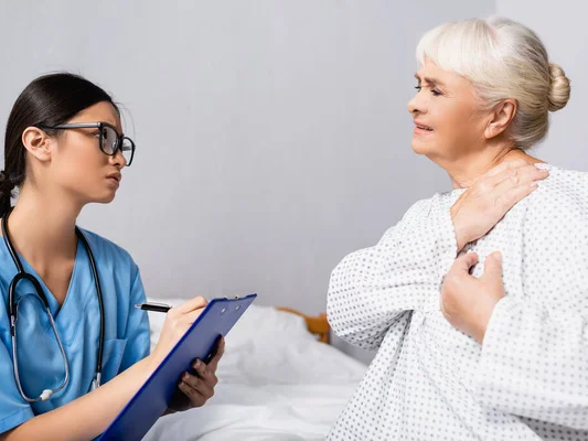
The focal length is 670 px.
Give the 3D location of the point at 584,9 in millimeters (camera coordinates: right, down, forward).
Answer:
(1039, -757, 2440)

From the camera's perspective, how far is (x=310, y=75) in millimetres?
2854

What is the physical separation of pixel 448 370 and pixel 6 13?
1972 mm

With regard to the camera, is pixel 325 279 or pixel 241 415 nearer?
pixel 241 415

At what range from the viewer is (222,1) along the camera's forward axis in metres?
2.69

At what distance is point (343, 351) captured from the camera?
117 inches

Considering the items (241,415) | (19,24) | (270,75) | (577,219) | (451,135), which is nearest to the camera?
(577,219)

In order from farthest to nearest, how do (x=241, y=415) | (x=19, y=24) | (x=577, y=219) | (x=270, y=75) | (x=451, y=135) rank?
(x=270, y=75), (x=19, y=24), (x=241, y=415), (x=451, y=135), (x=577, y=219)

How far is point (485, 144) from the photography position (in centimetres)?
138

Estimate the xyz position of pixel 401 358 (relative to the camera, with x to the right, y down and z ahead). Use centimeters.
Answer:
(20, 27, 130)

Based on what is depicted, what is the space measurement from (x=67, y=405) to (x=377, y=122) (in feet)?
6.63

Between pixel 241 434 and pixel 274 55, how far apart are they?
1.71 metres

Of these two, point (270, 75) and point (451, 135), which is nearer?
point (451, 135)

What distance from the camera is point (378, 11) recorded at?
9.76ft

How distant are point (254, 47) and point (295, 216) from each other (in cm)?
71

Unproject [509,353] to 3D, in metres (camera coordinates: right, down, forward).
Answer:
(0.33, 0.20, 1.05)

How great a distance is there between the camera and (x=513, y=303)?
1080mm

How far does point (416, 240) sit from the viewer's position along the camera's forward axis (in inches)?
49.7

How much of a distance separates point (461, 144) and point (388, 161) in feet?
5.26

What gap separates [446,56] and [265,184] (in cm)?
152

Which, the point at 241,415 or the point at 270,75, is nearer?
the point at 241,415

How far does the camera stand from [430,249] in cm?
124

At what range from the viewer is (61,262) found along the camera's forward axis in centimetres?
153
